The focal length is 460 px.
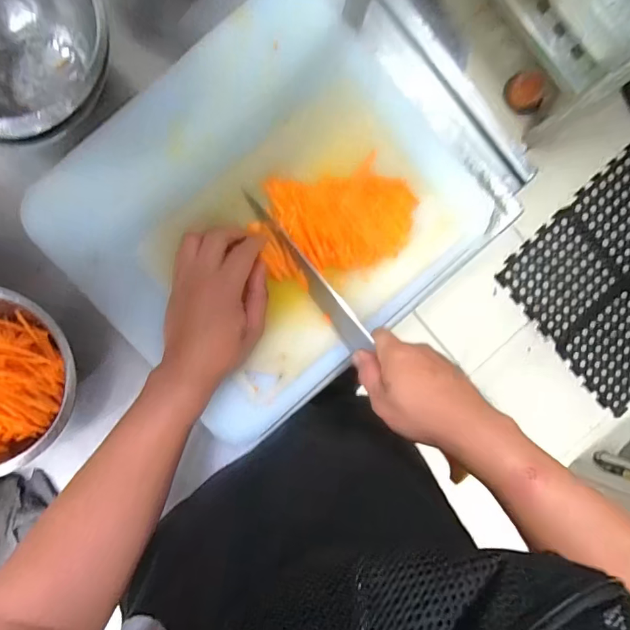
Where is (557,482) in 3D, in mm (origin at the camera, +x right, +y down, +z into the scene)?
(175, 124, 339)

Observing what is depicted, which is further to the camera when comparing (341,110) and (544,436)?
(544,436)

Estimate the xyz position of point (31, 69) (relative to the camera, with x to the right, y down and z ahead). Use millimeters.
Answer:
(-296, -250, 483)

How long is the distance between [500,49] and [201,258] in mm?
1492

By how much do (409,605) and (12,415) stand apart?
0.40 m

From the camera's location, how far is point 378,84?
1.786ft

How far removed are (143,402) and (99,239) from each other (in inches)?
7.18

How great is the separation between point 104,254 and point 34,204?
7.8 centimetres

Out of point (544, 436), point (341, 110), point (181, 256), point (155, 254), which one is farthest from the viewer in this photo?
point (544, 436)

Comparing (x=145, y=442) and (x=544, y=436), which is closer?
(x=145, y=442)

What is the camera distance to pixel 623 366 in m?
1.58

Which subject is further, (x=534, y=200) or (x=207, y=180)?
(x=534, y=200)

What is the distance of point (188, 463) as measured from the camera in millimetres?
485

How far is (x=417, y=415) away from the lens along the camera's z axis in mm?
389

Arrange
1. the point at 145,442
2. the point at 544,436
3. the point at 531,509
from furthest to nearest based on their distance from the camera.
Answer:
the point at 544,436 → the point at 145,442 → the point at 531,509

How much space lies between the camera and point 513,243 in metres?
1.54

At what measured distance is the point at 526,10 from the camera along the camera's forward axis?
138.1 cm

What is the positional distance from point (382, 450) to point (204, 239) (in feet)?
0.92

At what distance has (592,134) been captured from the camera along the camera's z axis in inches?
61.53

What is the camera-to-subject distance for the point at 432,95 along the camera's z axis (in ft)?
1.86

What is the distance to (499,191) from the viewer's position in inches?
22.74

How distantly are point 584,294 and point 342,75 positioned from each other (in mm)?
1331

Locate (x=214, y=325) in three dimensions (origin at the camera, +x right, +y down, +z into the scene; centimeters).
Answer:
(-9.3, 1.2, 41.4)
